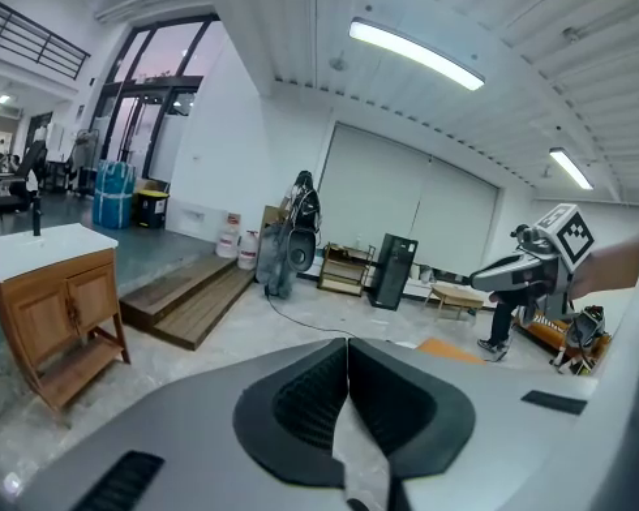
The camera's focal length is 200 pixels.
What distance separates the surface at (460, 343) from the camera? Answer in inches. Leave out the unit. 80.3
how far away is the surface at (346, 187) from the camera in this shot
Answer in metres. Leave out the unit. 3.084
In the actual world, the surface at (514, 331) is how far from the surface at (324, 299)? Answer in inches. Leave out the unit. 139.4
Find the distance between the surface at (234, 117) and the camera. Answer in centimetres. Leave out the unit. 268.4
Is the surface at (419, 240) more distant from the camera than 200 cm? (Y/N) Y
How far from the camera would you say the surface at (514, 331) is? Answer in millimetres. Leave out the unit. 2441
